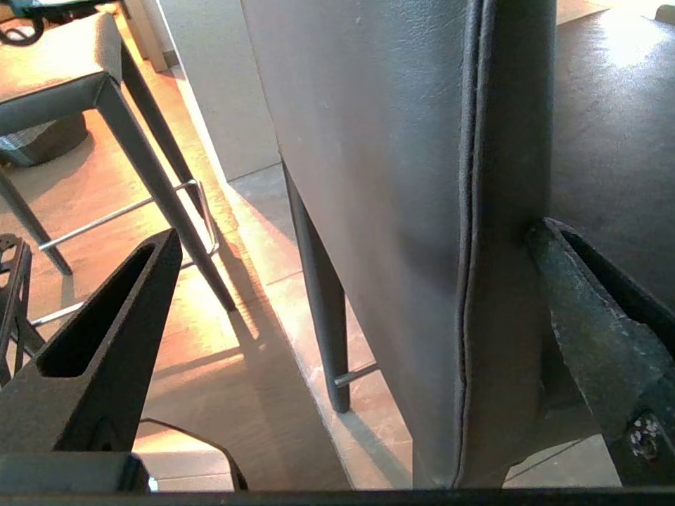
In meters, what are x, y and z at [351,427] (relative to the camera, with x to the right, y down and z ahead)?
(0.025, 0.315, 0.813)

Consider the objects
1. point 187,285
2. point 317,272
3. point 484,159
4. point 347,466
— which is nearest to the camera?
point 484,159

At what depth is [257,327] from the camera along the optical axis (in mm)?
1012

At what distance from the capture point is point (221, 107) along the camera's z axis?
129.2 cm

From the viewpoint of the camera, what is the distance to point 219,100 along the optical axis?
1278mm

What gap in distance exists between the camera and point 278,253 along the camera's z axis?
1171 mm

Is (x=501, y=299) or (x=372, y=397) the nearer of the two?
(x=501, y=299)

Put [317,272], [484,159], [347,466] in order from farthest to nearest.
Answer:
[347,466], [317,272], [484,159]

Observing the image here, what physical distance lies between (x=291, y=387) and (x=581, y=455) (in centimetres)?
51.0

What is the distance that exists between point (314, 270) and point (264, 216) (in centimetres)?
75.2

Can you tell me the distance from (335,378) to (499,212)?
61.0 cm

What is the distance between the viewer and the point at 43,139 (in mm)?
1651

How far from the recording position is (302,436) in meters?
0.812

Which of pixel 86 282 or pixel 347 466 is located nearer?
pixel 347 466

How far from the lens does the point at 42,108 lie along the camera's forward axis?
67.9 cm

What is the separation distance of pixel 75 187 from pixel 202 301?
31.72 inches

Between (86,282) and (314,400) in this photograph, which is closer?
(314,400)

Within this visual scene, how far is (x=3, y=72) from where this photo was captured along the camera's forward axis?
0.743m

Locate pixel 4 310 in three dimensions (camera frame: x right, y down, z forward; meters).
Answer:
(-0.363, 0.063, 0.477)

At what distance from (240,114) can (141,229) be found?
442mm

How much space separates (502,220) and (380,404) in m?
0.732

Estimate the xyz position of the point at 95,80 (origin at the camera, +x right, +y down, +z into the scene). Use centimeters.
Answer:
(-36.8, -26.3, 67.4)

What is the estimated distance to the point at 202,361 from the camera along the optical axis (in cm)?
96.2
